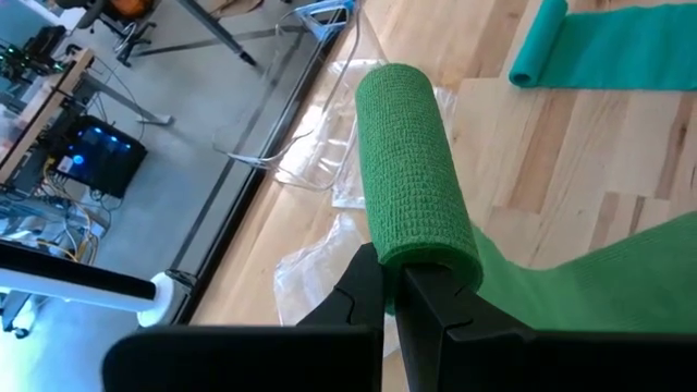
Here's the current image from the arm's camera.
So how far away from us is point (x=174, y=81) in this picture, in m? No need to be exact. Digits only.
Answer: 3.32
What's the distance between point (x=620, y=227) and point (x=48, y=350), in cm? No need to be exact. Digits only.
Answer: 334
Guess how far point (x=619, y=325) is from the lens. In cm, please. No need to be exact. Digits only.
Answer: 27
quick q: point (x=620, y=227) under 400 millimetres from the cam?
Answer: yep
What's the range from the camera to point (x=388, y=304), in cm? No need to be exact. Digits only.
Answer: 9
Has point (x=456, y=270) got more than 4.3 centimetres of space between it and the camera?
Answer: yep
